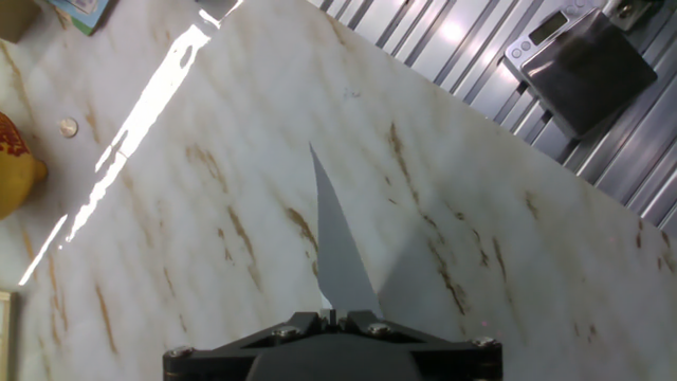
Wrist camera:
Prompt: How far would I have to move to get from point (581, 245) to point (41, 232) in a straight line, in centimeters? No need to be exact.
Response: 64 cm.

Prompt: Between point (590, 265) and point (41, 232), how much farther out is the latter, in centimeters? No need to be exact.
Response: 9 cm.

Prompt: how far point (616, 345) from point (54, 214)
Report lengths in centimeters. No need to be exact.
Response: 67 cm.

